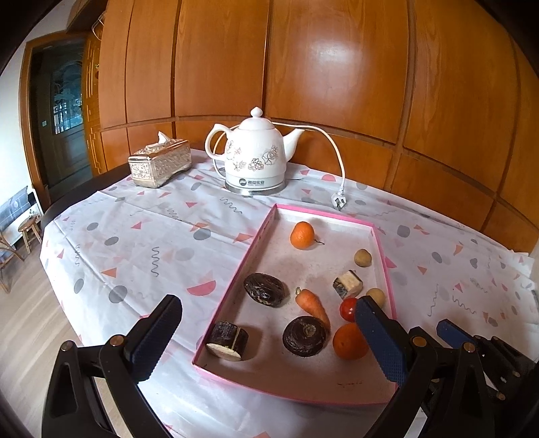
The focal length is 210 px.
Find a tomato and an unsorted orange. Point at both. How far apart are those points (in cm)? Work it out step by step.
Tomato: pixel (347, 309), depth ≈ 20.6 cm
Unsorted orange: pixel (302, 238), depth ≈ 30.1 cm
Difference across the image ≈ 8.6 cm
Depth difference = 30.1 - 20.6 = 9.5 cm
Distance = sqrt(difference across the image^2 + depth difference^2) = sqrt(8.6^2 + 9.5^2) = 12.8 cm
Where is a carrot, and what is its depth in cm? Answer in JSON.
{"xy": [306, 298], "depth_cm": 22.3}
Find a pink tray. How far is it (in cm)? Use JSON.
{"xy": [268, 368], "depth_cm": 16.9}
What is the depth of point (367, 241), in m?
0.339
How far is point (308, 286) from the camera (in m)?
0.257
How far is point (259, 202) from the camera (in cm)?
42.9
